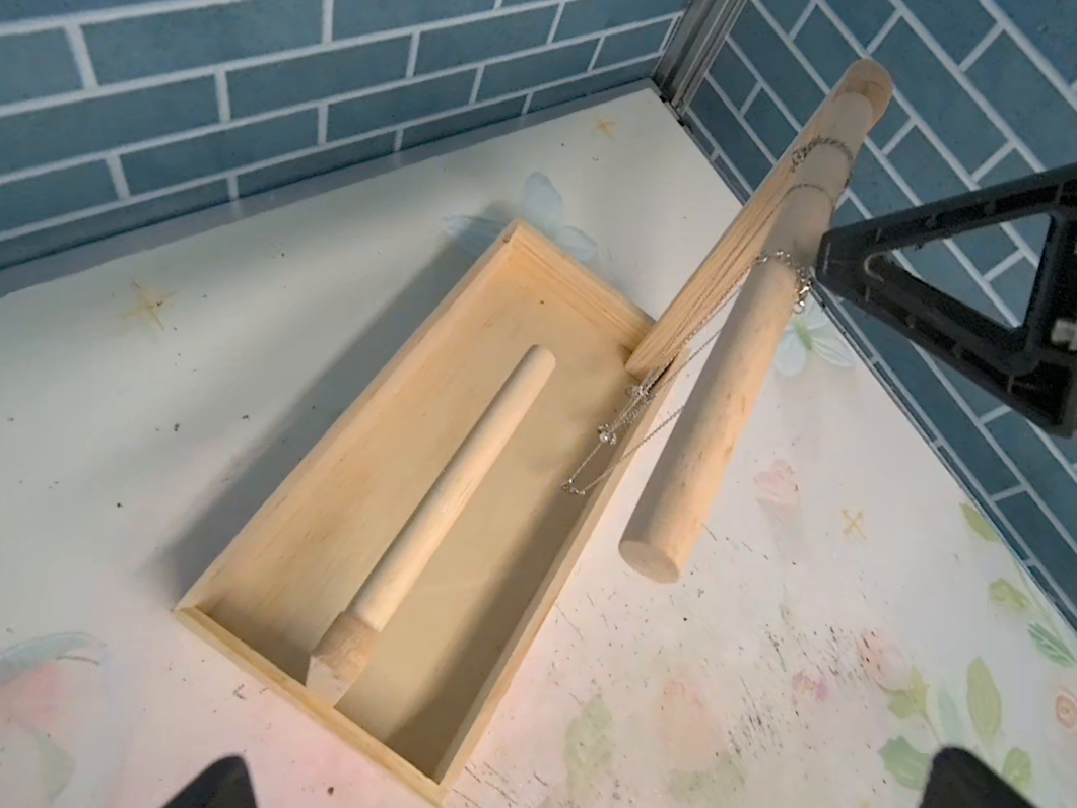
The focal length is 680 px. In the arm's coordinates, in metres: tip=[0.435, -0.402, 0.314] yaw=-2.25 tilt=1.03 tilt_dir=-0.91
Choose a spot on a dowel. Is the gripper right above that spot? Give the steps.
Dowel: at (344, 646)
Going straight down, the gripper lands at: (375, 781)
Error right in the image ≈ -0.030 m
Error up in the image ≈ 0.036 m
Image right, in the arm's axes = (cos(yaw), sin(yaw)) = (cos(-2.25), sin(-2.25)) = (-0.628, -0.778)
Image up, in the arm's axes = (-sin(yaw), cos(yaw)) = (0.778, -0.628)
Move = error right × image right + error up × image up = -0.030 × (-0.628, -0.778) + 0.036 × (0.778, -0.628) = (0.047, 0.001) m
New position = tip + move = (0.435, -0.402) + (0.047, 0.001) = (0.482, -0.401) m
Distance to move = √(0.047² + 0.001²) = 0.047 m
Lined up (within 0.02 m)? 0.047 ≥ 0.02, so no
